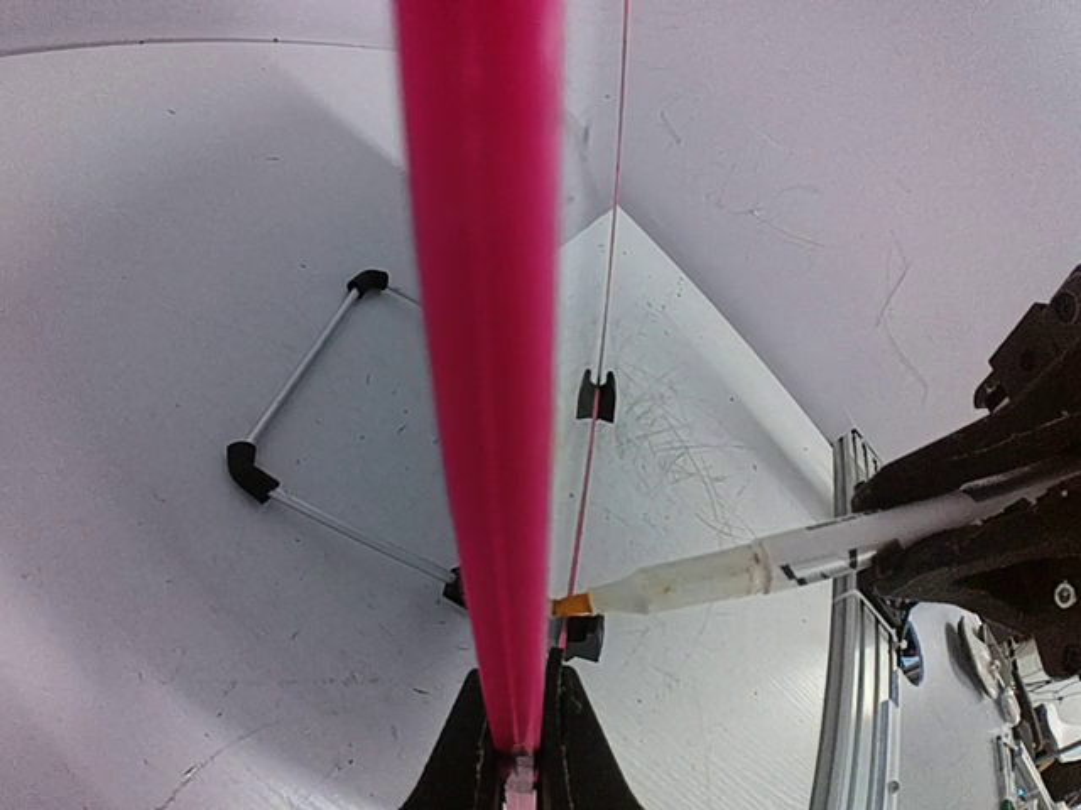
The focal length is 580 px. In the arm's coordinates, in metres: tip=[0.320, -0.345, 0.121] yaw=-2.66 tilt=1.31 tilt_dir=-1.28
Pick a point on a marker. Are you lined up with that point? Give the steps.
Marker: at (774, 564)
Where the gripper would land if it went straight down: (324, 754)
Error right in the image ≈ 0.022 m
Error up in the image ≈ 0.012 m
Image right, in the arm's axes = (cos(yaw), sin(yaw)) = (cos(-2.66), sin(-2.66)) = (-0.886, -0.463)
Image up, in the arm's axes = (-sin(yaw), cos(yaw)) = (0.463, -0.886)
Move = error right × image right + error up × image up = 0.022 × (-0.886, -0.463) + 0.012 × (0.463, -0.886) = (-0.014, -0.021) m
Target = tip + move = (0.320, -0.345) + (-0.014, -0.021) = (0.306, -0.366) m
Length of the move = √((-0.014)² + (-0.021)²) = 0.025 m
Lined up (within 0.02 m)? 0.025 ≥ 0.02, so no
